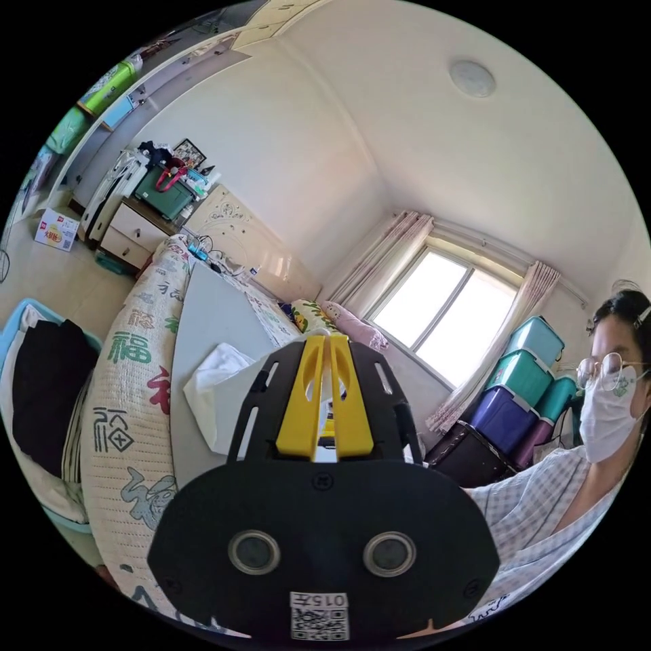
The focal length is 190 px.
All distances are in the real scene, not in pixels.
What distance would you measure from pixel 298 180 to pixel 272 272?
1.352m

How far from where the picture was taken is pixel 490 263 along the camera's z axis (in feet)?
6.819

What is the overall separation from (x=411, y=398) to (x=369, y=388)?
2283 millimetres

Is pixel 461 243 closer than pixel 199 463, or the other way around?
pixel 199 463

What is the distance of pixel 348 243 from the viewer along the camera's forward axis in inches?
124.60

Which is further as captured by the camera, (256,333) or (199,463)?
(256,333)

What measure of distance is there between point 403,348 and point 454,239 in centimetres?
198.7

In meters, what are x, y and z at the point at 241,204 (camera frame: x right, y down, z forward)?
(-1.032, -1.519, 1.835)

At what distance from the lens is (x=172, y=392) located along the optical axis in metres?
0.295

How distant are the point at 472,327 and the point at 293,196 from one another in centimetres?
295.6

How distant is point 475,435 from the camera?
3.290 ft

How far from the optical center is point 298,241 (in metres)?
2.606

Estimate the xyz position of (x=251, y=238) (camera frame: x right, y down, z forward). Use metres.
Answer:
(-0.964, -1.181, 2.129)

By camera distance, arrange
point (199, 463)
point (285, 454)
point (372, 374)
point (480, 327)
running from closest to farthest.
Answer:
point (285, 454)
point (372, 374)
point (199, 463)
point (480, 327)

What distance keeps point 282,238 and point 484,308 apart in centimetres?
297.6

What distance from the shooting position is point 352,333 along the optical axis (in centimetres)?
206.7

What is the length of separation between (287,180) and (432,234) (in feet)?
7.932

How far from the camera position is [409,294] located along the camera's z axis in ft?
9.128

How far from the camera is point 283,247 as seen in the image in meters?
2.505

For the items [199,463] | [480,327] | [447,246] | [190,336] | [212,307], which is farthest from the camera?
[447,246]

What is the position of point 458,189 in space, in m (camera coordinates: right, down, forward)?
(1.825, -1.982, 1.816)

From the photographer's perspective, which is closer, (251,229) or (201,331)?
(201,331)

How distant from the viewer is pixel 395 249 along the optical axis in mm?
2754
